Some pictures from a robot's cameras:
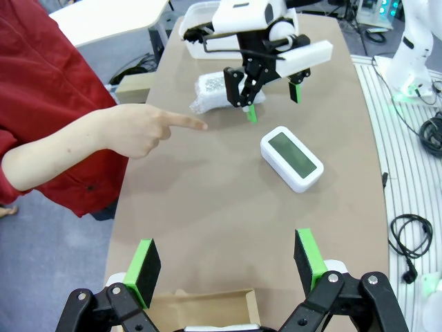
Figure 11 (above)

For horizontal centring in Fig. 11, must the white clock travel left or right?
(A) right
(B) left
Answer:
(B)
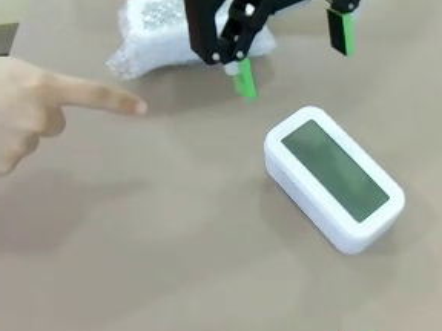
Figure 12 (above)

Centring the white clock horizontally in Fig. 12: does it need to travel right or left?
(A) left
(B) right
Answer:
(A)
